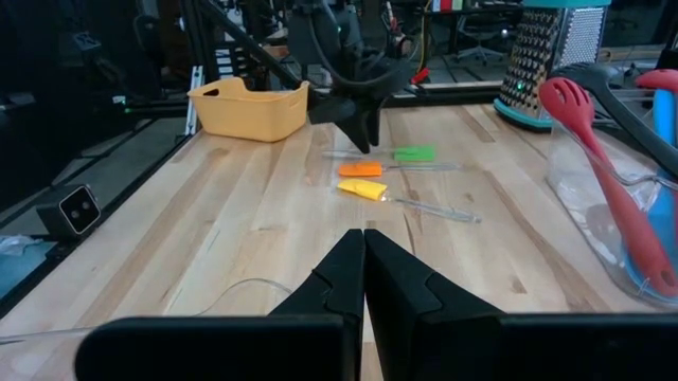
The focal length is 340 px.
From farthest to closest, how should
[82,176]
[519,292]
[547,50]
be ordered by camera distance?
[82,176] → [547,50] → [519,292]

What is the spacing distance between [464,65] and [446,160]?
335.0cm

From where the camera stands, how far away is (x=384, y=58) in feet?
1.405

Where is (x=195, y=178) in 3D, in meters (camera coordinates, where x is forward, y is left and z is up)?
(0.498, 0.208, 0.019)

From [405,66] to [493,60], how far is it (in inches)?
139.88

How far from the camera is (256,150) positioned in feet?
1.863

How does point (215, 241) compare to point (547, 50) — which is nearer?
point (215, 241)

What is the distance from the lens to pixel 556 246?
332 millimetres

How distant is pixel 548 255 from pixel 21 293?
49.4cm

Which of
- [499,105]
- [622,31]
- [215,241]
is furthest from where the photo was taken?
[622,31]

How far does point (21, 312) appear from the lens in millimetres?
299

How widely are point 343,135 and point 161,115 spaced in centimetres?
44.5

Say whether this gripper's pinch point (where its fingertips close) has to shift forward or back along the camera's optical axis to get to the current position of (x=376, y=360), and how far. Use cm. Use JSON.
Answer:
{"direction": "forward", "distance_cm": 13.3}

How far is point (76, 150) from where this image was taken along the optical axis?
97.44 inches

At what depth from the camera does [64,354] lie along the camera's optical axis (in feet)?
0.858

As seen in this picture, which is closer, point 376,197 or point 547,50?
point 376,197

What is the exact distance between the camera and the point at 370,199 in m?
0.422

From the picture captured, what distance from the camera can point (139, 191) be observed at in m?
0.475

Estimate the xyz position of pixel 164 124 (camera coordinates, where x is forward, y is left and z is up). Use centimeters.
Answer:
(77.1, 39.2, 15.0)

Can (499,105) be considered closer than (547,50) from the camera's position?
No

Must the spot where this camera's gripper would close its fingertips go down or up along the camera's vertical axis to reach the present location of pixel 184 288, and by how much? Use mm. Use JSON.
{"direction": "down", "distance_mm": 71}

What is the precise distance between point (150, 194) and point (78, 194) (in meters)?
0.089

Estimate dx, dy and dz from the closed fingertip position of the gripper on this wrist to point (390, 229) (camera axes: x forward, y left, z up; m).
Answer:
(0.260, -0.044, -0.022)

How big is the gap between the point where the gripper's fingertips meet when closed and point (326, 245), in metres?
0.250

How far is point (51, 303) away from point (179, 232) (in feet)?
0.412

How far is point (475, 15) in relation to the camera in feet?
10.837

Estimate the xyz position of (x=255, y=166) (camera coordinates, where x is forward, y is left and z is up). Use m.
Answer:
(0.518, 0.125, 0.037)
